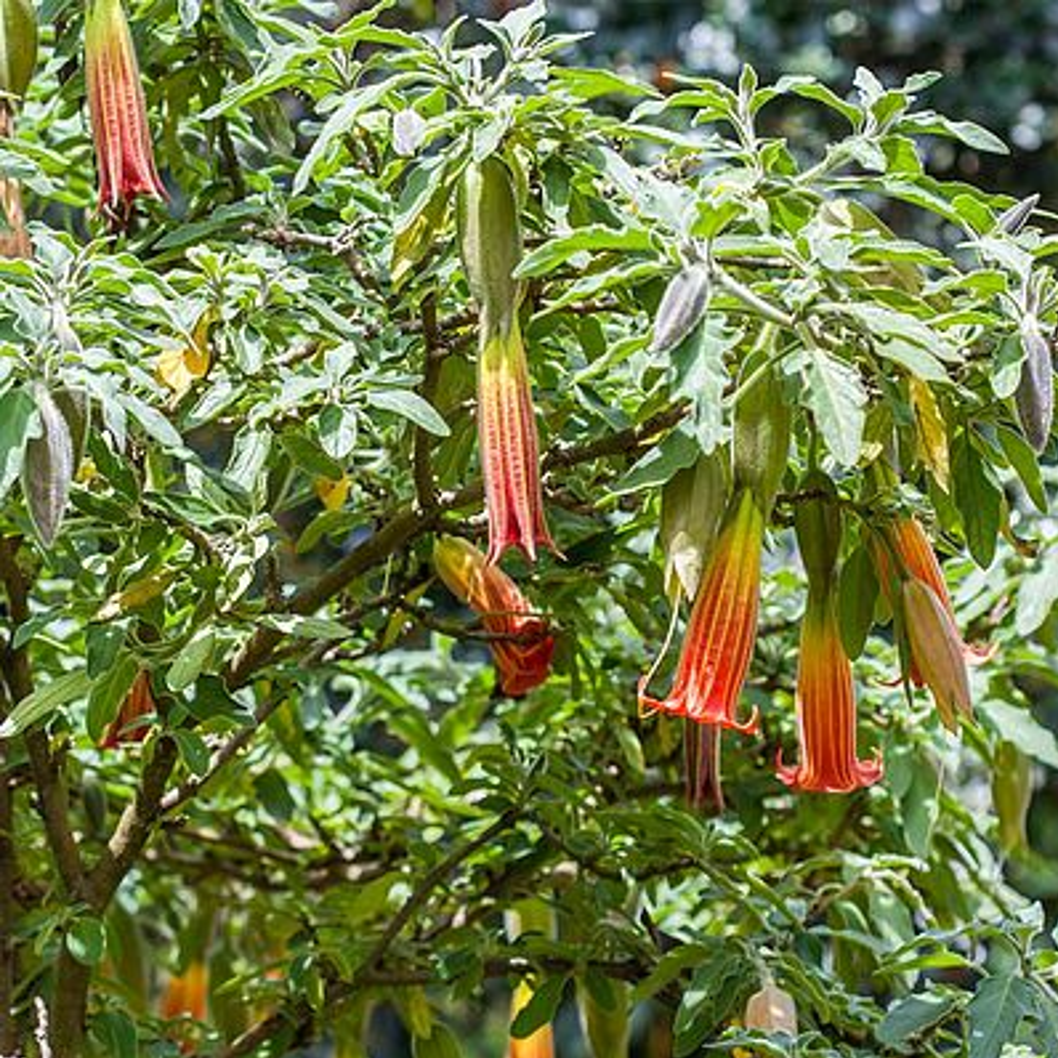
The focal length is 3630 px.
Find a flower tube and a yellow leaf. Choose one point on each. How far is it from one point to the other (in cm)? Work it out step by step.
Flower tube: pixel (503, 360), depth ~ 151.2 cm
Yellow leaf: pixel (931, 431), depth ~ 153.4 cm
Offset across the image ~ 18.3 cm
Depth offset = 153.4 - 151.2 = 2.2 cm
Total distance = sqrt(offset across the image**2 + depth offset**2) = sqrt(18.3**2 + 2.2**2) = 18.4 cm
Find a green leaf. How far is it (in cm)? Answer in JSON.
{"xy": [976, 501], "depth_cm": 156.6}
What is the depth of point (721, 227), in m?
1.481
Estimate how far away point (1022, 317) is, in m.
1.497
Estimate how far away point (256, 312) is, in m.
1.641
